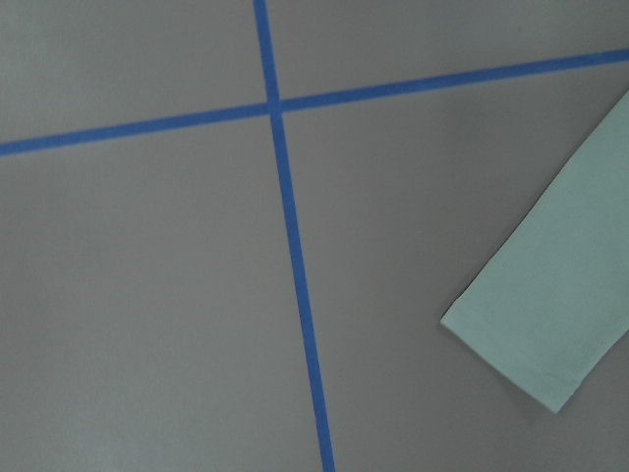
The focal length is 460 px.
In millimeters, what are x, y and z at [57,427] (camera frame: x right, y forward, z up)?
(-216, 381, -158)

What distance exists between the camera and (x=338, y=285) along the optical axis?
37.9 centimetres

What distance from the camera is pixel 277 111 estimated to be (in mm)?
376

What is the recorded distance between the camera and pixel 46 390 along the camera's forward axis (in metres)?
0.38

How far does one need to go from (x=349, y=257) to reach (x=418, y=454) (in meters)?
0.18

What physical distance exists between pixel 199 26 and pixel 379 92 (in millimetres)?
158

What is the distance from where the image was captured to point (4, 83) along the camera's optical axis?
37.4 cm

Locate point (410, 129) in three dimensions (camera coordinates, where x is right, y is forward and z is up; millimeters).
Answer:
(79, 377, 90)

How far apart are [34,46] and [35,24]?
0.02 metres

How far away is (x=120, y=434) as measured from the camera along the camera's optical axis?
38.2cm

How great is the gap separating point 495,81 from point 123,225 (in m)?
0.33

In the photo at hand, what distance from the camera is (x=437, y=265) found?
37.9 cm

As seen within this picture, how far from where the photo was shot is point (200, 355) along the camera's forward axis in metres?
0.38

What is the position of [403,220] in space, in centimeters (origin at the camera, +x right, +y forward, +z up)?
(7.3, 37.8, 1.5)

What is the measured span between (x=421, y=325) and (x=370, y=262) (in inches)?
2.68

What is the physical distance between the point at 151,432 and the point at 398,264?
24.9 cm

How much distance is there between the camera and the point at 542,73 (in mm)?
377

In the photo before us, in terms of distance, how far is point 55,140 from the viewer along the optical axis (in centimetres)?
37.4
